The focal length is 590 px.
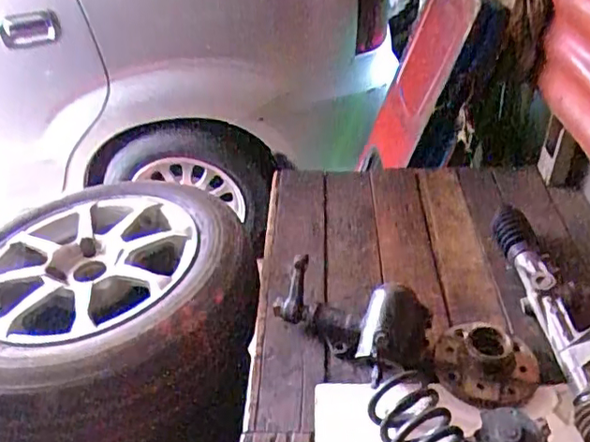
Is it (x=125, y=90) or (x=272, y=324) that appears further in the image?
(x=125, y=90)

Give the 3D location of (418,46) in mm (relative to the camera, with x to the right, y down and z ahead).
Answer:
(321, -455, 1535)

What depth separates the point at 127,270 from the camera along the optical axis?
101.1 cm

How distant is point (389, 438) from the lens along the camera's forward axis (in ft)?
2.374

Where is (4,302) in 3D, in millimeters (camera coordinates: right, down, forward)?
(-499, 141, 1013)

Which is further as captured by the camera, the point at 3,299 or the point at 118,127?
the point at 118,127

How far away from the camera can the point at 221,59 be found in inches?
66.74

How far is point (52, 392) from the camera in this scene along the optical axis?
0.837m

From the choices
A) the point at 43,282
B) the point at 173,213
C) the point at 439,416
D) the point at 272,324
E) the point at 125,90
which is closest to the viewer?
the point at 439,416

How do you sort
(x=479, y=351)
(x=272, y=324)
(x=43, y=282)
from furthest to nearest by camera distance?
(x=43, y=282)
(x=272, y=324)
(x=479, y=351)

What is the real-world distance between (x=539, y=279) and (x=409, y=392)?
0.311 meters

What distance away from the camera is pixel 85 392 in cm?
85.8

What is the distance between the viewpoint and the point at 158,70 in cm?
172.9

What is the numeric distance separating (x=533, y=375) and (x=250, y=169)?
4.692ft

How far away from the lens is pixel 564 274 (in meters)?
0.915

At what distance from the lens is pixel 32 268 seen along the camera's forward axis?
1.049m

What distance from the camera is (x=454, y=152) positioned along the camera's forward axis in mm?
1353

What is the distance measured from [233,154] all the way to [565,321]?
1.344 m

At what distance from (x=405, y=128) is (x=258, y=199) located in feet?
2.061

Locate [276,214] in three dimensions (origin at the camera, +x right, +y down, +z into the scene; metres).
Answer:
(-0.037, -0.012, 1.201)

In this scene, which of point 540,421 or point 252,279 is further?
point 252,279

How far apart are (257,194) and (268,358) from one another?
4.202ft

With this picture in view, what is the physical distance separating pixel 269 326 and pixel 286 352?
0.050 metres
